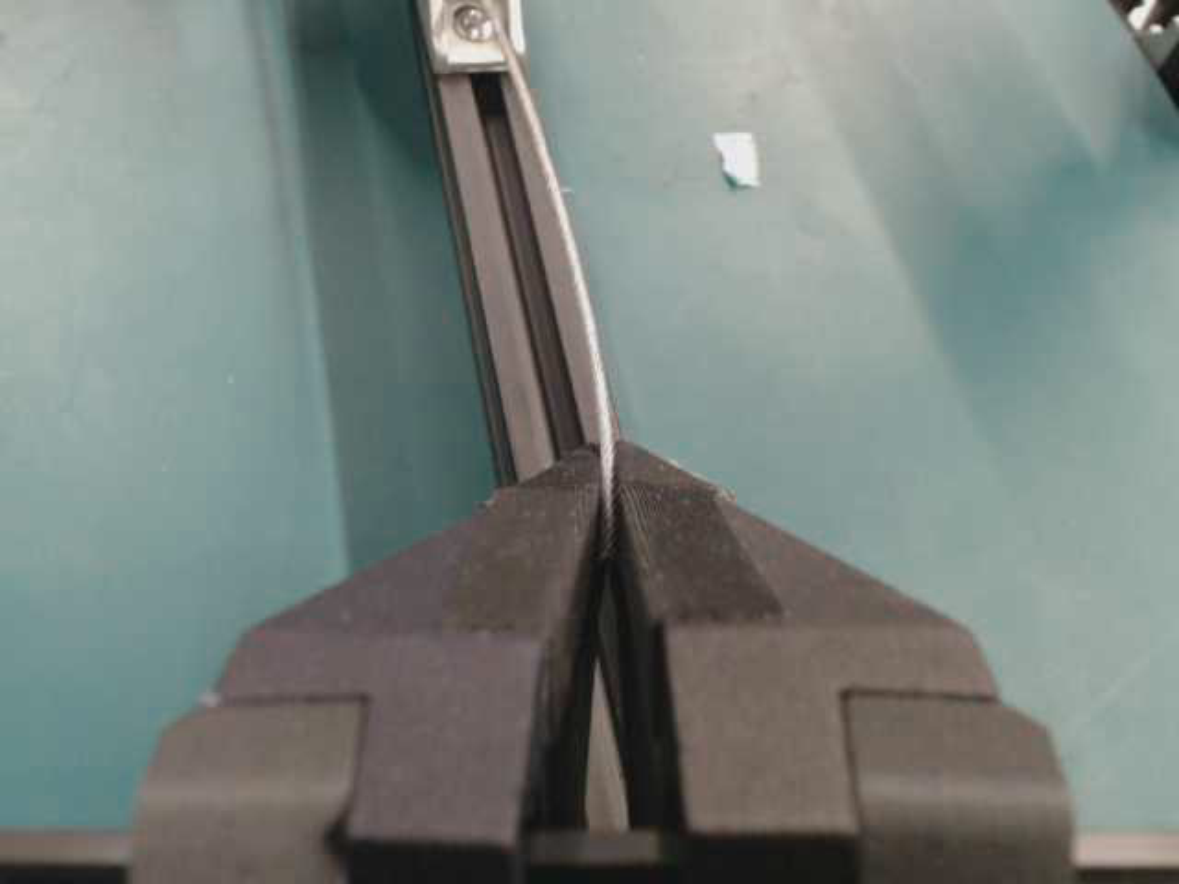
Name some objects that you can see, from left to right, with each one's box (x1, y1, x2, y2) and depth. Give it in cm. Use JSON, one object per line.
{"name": "silver metal bracket", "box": [418, 0, 525, 74], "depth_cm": 23.9}
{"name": "aluminum rail", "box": [422, 28, 626, 829], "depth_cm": 20.7}
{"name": "white paper scrap", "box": [713, 133, 761, 190], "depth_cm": 29.0}

